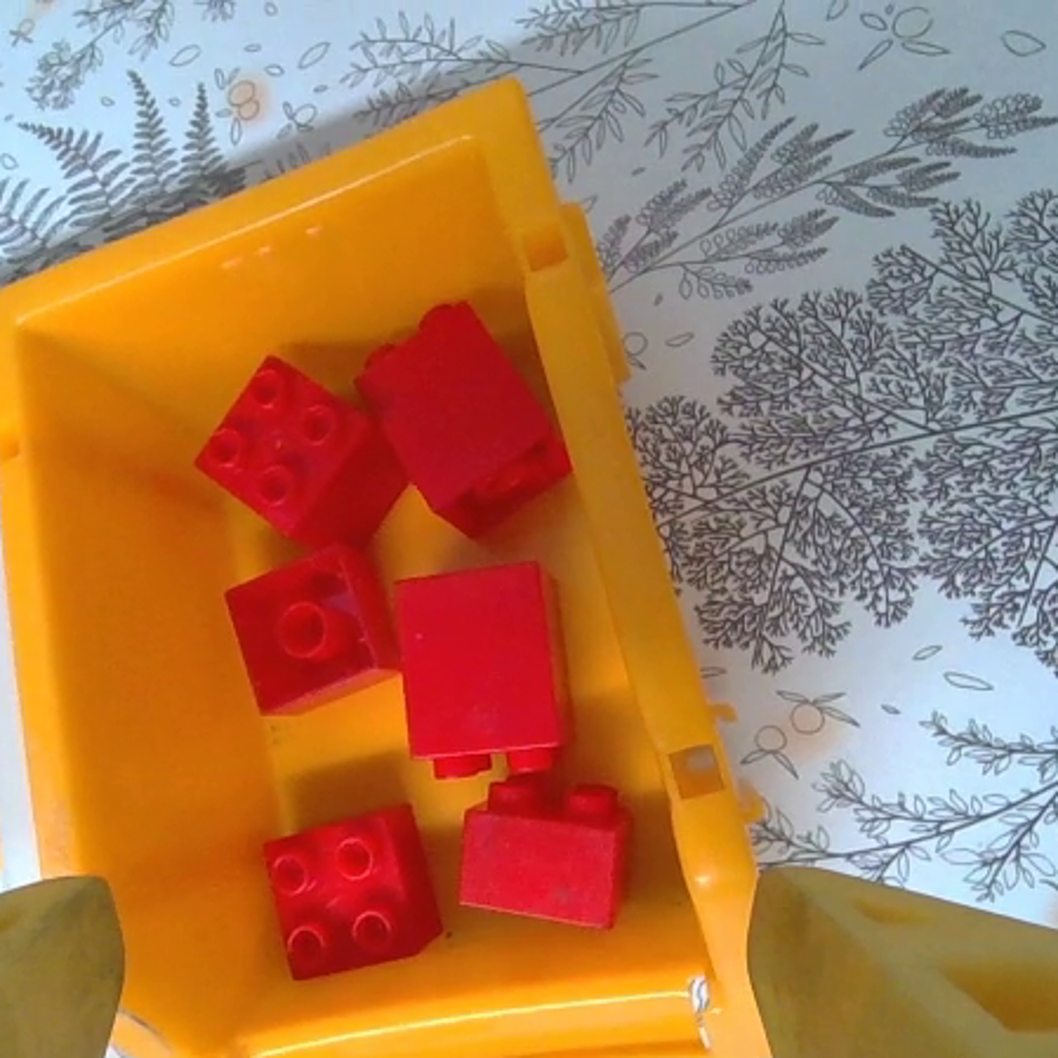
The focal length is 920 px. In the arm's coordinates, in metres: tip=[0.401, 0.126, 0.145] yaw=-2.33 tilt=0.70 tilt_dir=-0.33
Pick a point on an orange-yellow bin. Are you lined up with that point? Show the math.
Orange-yellow bin: pixel (111, 590)
Spot straight below the gripper: (591, 828)
Error right in the picture: about -0.094 m
Error up in the picture: about 0.050 m
Picture right, in the arm's axes = (cos(yaw), sin(yaw)) = (cos(-2.33), sin(-2.33)) = (-0.688, -0.725)
Picture up, in the arm's axes = (-sin(yaw), cos(yaw)) = (0.725, -0.688)
Move = error right * picture right + error up * picture up = -0.094 * (-0.688, -0.725) + 0.050 * (0.725, -0.688) = (0.101, 0.034) m
Target = tip + move = (0.401, 0.126) + (0.101, 0.034) = (0.502, 0.160) m
Distance to move = sqrt(0.101^2 + 0.034^2) = 0.107 m
Lined up (within 0.02 m)? 0.107 >= 0.02, so no
